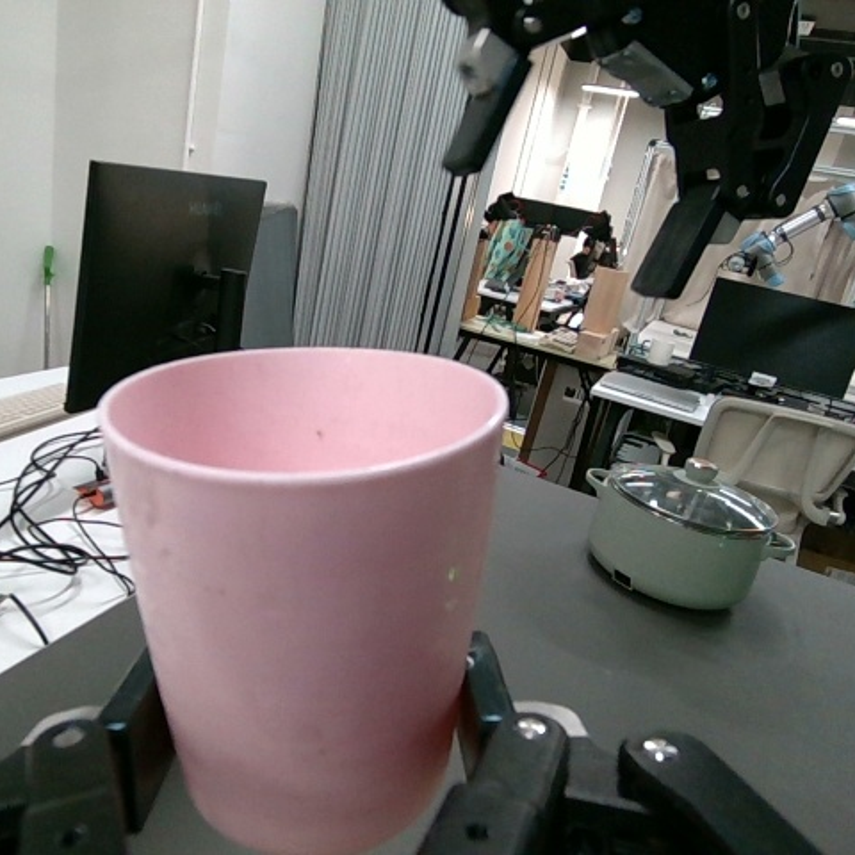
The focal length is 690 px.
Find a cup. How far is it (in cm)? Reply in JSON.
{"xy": [298, 570], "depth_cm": 9.1}
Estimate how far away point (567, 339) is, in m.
2.81
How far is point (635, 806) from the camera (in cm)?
10.2
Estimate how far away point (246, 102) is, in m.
2.26
